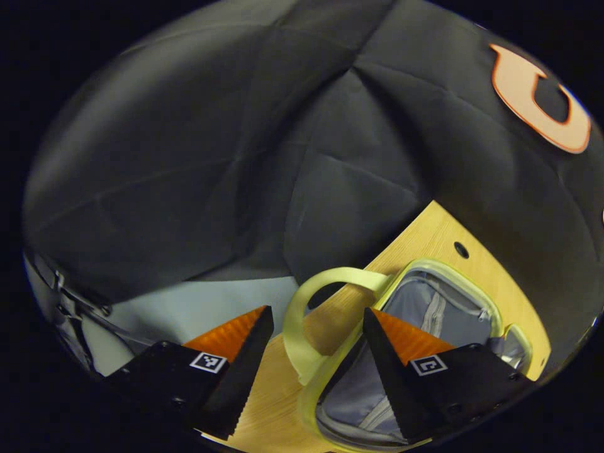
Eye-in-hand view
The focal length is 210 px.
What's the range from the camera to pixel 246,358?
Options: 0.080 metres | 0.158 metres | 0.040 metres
0.080 metres
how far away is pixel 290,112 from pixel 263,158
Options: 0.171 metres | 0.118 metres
0.171 metres
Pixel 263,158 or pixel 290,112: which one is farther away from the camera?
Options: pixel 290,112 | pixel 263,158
pixel 263,158
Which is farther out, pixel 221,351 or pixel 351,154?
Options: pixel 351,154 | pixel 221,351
pixel 351,154
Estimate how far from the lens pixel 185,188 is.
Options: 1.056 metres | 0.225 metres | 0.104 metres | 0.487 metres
0.487 metres
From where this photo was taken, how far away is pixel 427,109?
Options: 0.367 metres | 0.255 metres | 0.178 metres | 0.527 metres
0.367 metres
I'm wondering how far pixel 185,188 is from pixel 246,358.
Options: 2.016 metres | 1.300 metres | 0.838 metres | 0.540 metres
0.540 metres
